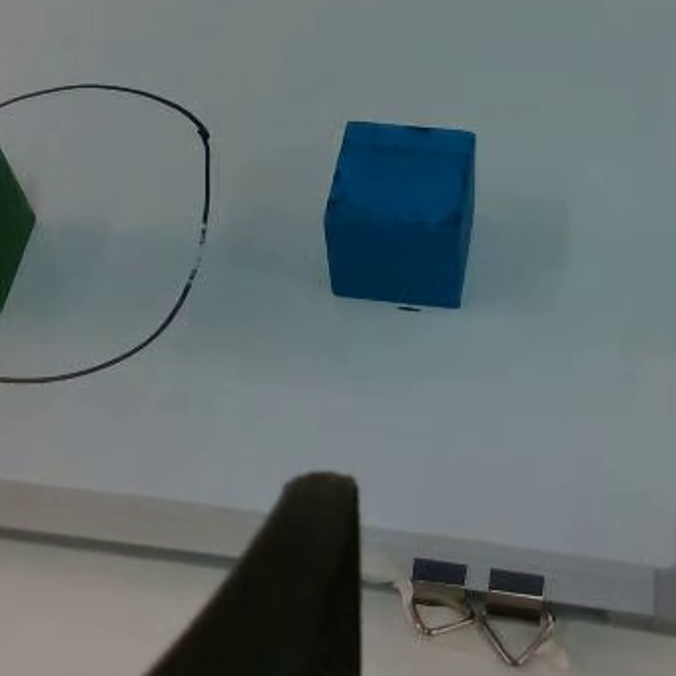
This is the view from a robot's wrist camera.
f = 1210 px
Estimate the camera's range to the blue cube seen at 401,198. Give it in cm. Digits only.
44.0
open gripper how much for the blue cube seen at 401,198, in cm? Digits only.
5.2
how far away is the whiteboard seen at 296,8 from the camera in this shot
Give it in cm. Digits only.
58.9
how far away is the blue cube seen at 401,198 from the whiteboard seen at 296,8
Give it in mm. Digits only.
185
